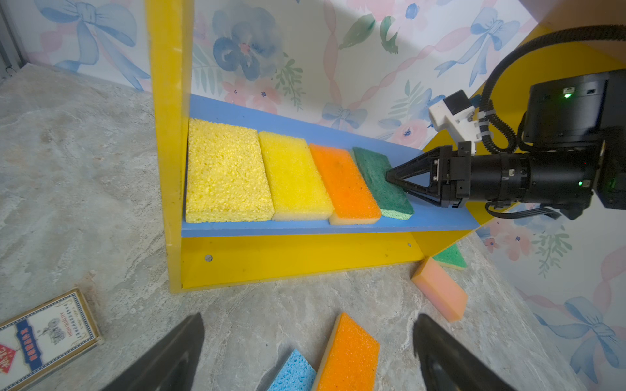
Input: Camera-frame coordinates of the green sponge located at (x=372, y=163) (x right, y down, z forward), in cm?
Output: (10.2, -5.4, 34.3)
